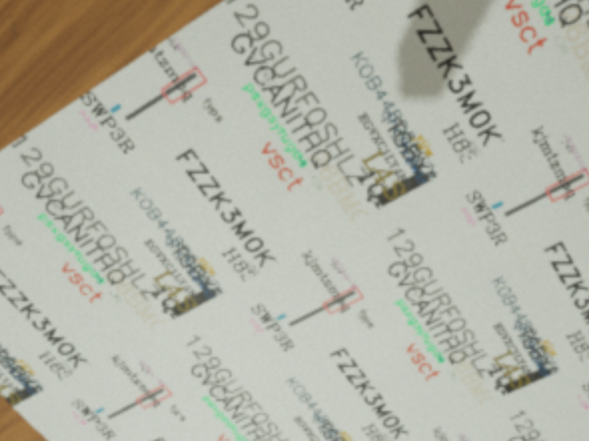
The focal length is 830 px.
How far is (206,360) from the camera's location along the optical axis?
0.844 feet

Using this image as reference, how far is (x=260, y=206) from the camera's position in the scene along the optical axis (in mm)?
232

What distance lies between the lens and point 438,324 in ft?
0.78

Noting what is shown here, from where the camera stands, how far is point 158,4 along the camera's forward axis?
0.21 m

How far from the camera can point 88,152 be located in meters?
0.23

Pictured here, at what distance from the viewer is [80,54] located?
22.3 cm

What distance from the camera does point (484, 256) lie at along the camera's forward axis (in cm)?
22.5

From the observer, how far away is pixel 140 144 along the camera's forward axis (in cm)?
23.0
